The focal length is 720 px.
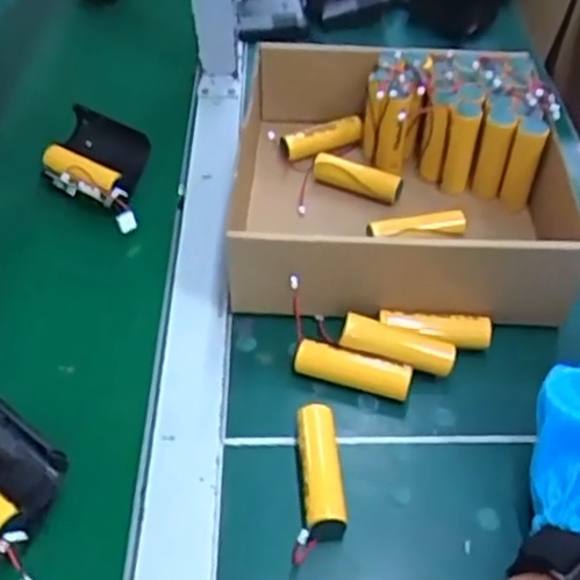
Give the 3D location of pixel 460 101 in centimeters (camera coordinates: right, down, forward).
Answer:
(12.8, -14.1, 54.5)

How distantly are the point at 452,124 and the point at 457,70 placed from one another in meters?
0.057

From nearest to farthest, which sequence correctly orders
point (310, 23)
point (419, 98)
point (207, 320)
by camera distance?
1. point (207, 320)
2. point (419, 98)
3. point (310, 23)

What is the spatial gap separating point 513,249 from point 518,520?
0.157 metres

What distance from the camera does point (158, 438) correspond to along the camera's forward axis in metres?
0.432

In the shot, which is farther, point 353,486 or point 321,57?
point 321,57

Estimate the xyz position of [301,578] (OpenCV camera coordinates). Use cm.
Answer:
(0.6, 15.2, 37.9)

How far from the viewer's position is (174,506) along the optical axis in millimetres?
399

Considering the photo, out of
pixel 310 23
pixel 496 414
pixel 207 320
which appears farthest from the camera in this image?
pixel 310 23

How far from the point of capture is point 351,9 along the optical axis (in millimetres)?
772

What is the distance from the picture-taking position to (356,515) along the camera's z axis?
0.394 m

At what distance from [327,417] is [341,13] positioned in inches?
20.29

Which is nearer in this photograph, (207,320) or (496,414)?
(496,414)

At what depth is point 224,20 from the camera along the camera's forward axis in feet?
2.249

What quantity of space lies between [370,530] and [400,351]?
11.3 centimetres

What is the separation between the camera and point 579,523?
13.23 inches

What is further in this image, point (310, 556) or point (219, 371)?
point (219, 371)

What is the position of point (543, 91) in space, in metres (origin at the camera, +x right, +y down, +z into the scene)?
(0.191, -0.149, 0.546)

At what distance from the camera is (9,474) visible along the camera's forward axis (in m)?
0.387

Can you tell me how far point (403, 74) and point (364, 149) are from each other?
96 millimetres

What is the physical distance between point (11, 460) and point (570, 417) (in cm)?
29.5

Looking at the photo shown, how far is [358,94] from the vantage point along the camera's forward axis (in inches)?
25.04

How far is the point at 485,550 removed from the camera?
38.7cm
